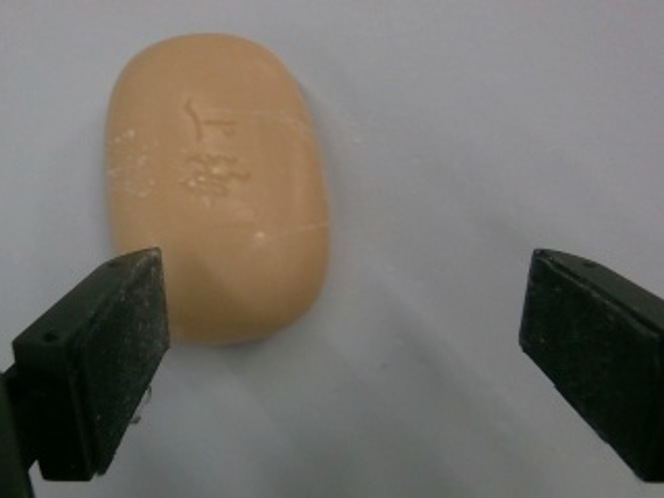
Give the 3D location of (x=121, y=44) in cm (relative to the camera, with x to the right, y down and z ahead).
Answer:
(-7.1, -6.9, 14.7)

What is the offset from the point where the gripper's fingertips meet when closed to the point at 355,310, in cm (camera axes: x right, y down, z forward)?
(0.4, 1.1, 1.8)

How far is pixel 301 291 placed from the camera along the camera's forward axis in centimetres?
11.2

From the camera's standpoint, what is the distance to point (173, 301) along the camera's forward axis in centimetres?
10.6

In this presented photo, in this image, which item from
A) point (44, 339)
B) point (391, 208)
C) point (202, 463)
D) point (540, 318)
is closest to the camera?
point (44, 339)

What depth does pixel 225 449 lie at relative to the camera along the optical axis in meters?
0.11

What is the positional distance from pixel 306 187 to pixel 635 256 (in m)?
0.11

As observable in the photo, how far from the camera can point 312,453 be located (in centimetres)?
11.7

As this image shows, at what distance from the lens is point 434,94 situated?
0.518 ft

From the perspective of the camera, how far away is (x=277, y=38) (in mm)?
156

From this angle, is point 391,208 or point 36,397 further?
point 391,208

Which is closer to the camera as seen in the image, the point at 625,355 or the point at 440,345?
the point at 625,355

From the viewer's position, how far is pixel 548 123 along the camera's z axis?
0.16 meters

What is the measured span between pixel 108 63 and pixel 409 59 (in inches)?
4.04

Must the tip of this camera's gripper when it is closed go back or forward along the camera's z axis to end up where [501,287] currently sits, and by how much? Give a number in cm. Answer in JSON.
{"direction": "forward", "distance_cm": 2.6}

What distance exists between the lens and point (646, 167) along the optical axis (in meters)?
0.16

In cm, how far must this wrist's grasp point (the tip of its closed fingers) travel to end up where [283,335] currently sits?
2.7

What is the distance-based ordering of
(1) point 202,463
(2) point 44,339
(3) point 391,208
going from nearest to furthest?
(2) point 44,339 < (1) point 202,463 < (3) point 391,208

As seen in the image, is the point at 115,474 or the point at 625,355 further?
the point at 115,474

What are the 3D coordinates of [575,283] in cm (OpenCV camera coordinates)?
(4.3, 0.6, 8.1)

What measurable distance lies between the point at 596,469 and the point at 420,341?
5.8 centimetres

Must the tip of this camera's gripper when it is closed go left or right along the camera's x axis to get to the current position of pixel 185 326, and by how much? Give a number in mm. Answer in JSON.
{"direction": "left", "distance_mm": 38}

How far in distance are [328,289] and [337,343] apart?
1.6cm

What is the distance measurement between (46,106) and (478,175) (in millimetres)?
140

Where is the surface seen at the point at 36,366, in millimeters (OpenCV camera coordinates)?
(-40, 16, 59)

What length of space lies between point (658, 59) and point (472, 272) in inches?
4.74

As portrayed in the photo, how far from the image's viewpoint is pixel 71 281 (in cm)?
12.2
